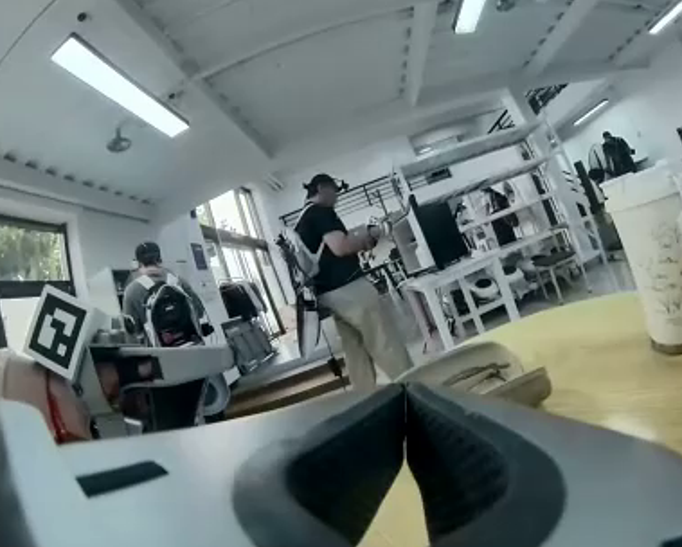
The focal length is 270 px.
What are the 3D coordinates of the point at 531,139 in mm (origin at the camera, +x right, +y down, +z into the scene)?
(2343, -1711, 2628)

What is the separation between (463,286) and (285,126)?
2668mm

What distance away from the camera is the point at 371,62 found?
88.89 inches

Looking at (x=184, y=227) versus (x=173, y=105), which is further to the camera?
(x=184, y=227)

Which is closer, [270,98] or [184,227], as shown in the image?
[270,98]

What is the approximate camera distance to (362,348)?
1.81 metres

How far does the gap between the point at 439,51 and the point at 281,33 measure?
1683 millimetres

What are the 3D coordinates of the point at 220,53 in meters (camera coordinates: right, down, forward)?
(-1.019, -1.644, 1.718)

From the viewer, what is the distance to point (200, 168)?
125.64 inches

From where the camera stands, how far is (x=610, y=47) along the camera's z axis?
1.96 m

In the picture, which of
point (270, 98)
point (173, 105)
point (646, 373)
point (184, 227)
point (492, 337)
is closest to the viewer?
point (646, 373)

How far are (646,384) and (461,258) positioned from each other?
1.79m

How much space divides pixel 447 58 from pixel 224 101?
2.40 m

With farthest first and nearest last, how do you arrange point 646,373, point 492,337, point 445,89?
point 445,89
point 492,337
point 646,373

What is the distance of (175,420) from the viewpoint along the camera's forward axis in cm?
25.4

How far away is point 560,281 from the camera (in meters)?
2.29

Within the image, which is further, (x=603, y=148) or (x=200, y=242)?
(x=200, y=242)

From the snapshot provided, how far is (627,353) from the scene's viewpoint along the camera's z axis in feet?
0.64

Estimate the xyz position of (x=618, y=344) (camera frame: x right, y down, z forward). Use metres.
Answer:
(0.323, 0.095, 0.216)

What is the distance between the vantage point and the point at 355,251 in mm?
1686

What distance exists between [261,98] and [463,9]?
1961 millimetres

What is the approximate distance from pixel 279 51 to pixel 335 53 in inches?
20.16

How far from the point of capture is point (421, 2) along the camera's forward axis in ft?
4.69
